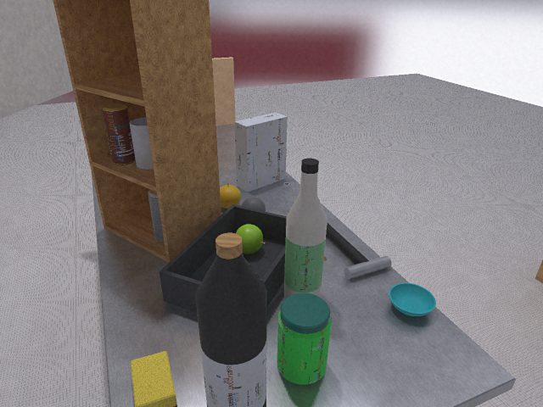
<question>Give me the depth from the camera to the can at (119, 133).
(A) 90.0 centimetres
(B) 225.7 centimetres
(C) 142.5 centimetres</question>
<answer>(A)</answer>
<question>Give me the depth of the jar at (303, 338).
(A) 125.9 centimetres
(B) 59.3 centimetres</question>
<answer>(B)</answer>
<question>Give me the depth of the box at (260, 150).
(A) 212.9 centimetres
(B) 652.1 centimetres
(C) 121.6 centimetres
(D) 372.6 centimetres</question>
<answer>(C)</answer>
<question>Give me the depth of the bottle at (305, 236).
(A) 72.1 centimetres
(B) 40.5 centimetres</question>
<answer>(A)</answer>
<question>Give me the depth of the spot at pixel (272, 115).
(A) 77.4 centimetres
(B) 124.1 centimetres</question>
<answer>(B)</answer>
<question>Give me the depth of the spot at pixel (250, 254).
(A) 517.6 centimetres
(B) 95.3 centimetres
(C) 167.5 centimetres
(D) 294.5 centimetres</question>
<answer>(B)</answer>
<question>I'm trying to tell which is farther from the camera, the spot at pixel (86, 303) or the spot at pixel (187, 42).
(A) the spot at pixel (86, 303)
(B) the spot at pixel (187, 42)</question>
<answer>(A)</answer>
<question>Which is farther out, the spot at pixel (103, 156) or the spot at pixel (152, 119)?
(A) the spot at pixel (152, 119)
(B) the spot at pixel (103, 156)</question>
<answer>(B)</answer>
